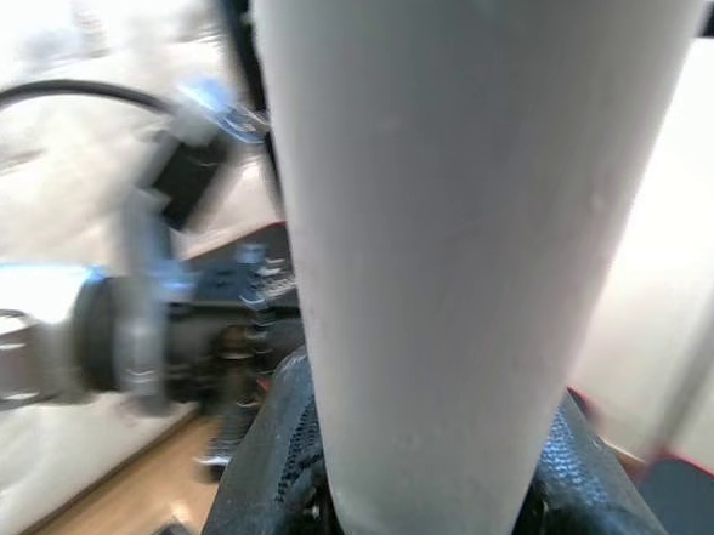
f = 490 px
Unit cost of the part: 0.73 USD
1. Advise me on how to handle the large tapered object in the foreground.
Hold it gently but securely around its sides so it isn't squashed or dropped.
2. Who's closer to the camera, point (170, 28) or point (430, 24)?
Point (430, 24)
3. Are the camera and the spot at (451, 210) more than 7 cm apart?
No
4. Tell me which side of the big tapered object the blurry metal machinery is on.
The blurry metal machinery is to the left of the big tapered object.
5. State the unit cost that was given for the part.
The unit cost given for the part is 0.73 USD.
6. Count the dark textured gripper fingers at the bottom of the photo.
There are two dark textured gripper fingers.
7. Point (170, 28) from the spot at (451, 210), distance?
96.1 cm
